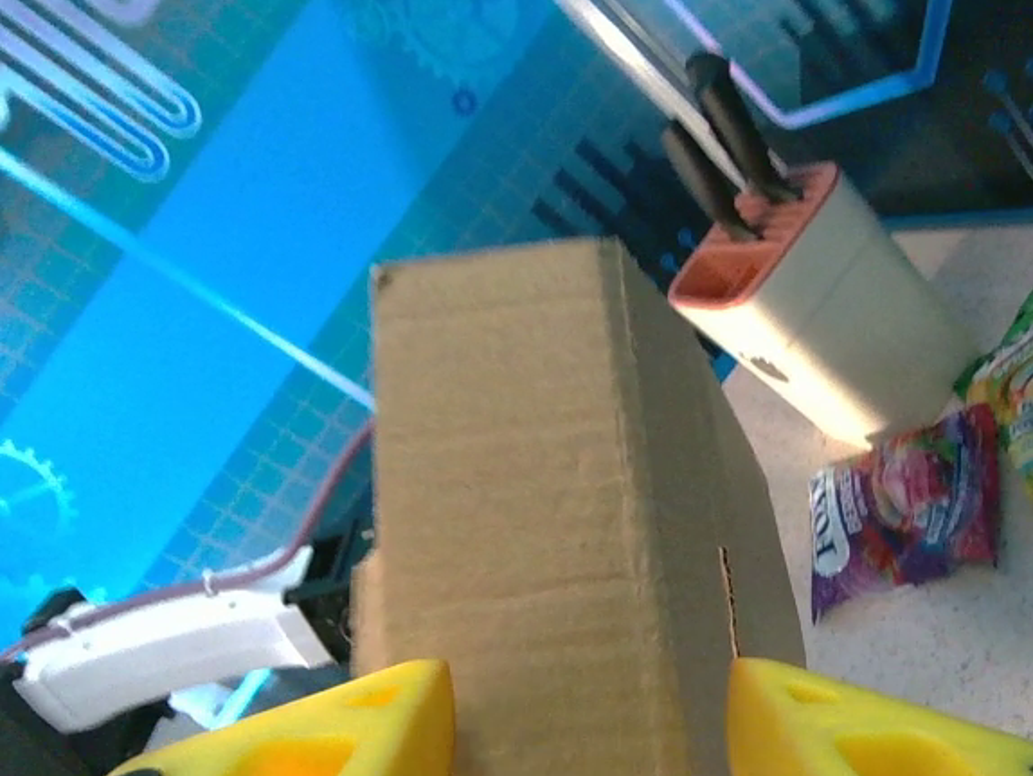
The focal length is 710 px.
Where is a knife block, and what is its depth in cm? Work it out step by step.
Pixel: (821, 306)
Edges: (758, 376), (905, 258)
Size in pixels = √((905 − 758)² + (376 − 258)²) = 189 px
Physical size ≈ 14.1 cm
Depth = focal length × physical size / size in pixels = 710 × 14.1 / 189 = 53.0 cm
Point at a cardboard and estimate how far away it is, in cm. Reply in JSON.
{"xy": [569, 479], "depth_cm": 10.6}
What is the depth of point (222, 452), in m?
0.763
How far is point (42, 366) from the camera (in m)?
0.693
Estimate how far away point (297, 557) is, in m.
0.431
